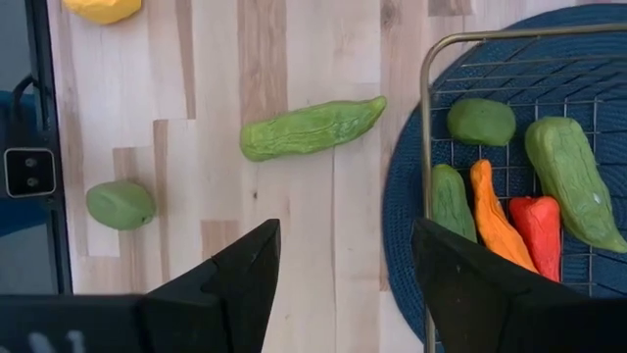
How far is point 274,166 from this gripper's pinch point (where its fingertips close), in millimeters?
210

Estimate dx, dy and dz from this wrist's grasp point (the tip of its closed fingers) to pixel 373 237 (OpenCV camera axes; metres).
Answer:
(0.044, 0.040, 0.202)

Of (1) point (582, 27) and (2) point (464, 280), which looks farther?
(1) point (582, 27)

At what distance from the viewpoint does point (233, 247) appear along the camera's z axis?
80 millimetres

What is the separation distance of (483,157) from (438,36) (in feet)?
0.392

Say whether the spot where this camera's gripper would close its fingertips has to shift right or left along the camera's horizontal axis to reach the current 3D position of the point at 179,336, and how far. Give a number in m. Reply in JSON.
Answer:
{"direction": "left", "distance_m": 0.030}

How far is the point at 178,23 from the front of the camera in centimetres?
30.3

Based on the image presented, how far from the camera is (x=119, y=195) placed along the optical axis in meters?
0.281

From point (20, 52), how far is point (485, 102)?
43.8 centimetres

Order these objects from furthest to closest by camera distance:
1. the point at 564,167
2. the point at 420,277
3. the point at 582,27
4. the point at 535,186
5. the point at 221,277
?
the point at 535,186, the point at 564,167, the point at 582,27, the point at 420,277, the point at 221,277

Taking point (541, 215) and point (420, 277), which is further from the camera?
point (541, 215)

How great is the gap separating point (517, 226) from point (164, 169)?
0.341 meters

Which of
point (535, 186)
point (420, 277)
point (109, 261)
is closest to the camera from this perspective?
point (420, 277)

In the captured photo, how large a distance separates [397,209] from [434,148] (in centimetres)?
6.7

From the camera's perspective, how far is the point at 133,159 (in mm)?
317

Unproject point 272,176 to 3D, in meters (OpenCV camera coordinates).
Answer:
(-0.045, -0.002, 0.311)

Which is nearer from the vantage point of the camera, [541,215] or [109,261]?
[541,215]

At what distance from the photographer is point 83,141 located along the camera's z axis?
0.318m

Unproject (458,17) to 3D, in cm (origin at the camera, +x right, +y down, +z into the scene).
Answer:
(12.9, -14.7, 28.9)

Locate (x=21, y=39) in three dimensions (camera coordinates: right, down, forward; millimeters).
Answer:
(-292, -136, 310)

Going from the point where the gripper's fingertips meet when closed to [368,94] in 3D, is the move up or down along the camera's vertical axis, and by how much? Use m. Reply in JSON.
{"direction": "up", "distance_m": 0.097}

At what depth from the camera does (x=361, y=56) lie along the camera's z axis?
297 mm

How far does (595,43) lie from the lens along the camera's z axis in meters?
0.282

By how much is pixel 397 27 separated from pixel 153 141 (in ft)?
0.851

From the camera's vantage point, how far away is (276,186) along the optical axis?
12.27 inches

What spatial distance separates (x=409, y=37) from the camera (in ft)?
0.960

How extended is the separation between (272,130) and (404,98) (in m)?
0.128
